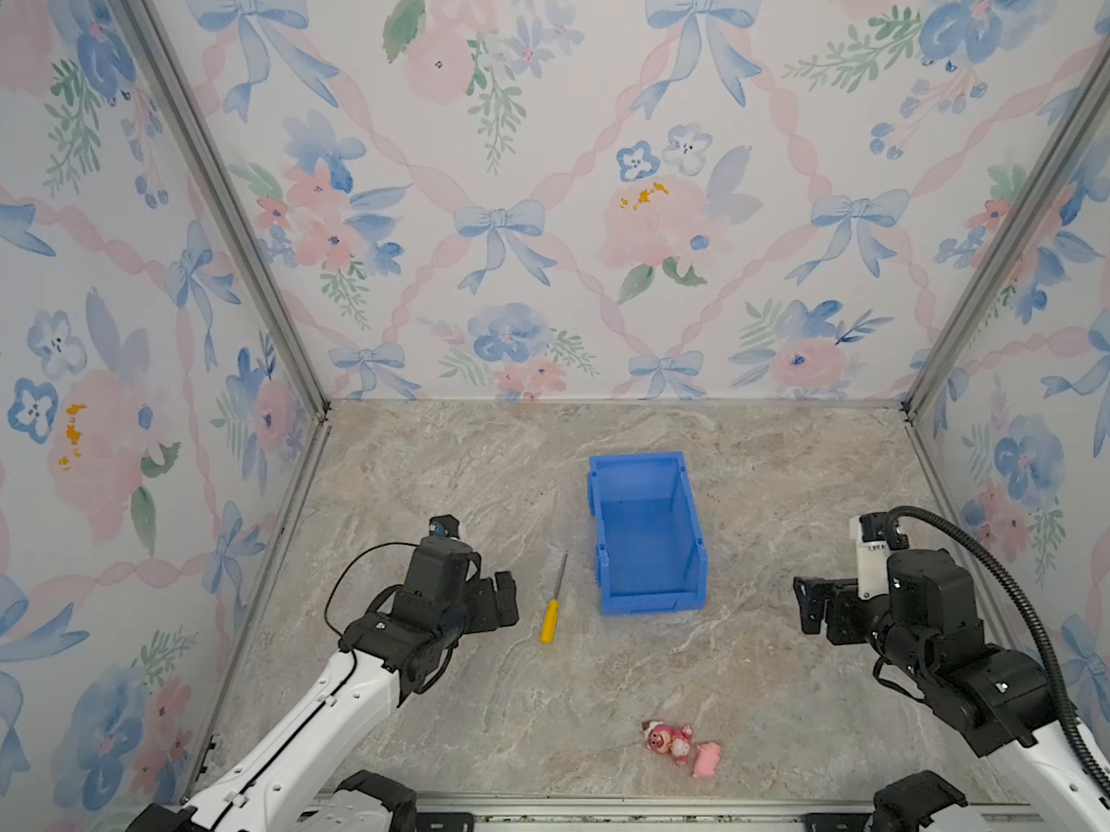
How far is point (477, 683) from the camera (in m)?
0.886
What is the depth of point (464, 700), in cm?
87.2
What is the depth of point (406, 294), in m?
1.070
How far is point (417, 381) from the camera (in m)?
1.230
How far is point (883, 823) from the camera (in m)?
0.671
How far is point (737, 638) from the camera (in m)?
0.928
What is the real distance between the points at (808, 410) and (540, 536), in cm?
59.0
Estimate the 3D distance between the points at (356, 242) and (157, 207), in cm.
27.1
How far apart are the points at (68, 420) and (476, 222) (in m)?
0.595
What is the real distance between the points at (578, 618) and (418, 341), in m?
0.583
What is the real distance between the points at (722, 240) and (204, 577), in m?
0.932
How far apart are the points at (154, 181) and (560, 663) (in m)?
0.836
